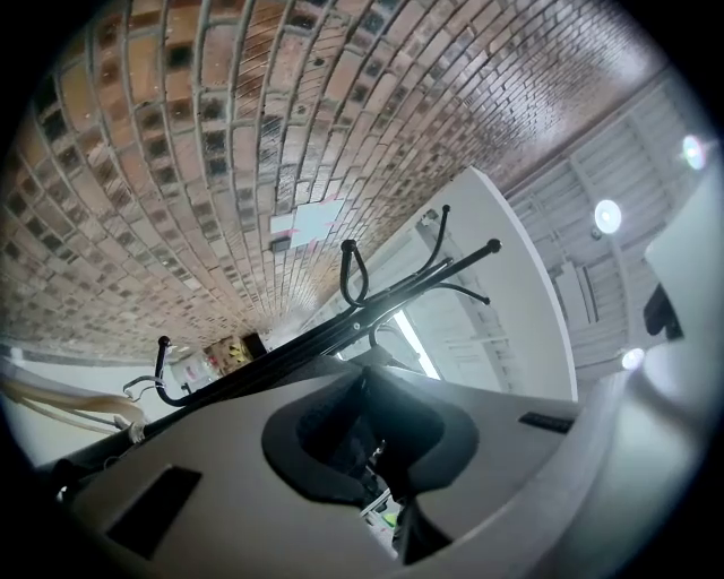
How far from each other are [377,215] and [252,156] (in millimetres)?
771

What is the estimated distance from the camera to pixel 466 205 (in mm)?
1000

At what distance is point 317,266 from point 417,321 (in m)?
1.610

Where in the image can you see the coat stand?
(338, 331)

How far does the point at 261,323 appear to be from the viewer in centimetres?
192.4

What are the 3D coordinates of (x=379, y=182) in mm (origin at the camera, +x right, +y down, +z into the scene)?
(71, -456, 673)

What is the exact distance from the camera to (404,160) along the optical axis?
59.3 centimetres

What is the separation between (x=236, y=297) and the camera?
92.6cm

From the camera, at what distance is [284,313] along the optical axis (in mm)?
2145

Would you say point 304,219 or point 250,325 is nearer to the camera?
point 304,219

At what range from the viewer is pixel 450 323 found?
1.844m

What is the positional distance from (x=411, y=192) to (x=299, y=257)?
2.469ft

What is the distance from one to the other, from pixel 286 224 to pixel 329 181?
23.7 cm

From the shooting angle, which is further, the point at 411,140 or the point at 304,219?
the point at 304,219

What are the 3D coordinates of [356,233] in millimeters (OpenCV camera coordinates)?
(-40, -348, 1074)

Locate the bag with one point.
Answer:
(338, 434)

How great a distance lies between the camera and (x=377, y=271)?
255.2cm

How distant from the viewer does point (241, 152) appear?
273mm

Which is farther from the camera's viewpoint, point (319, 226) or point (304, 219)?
point (319, 226)
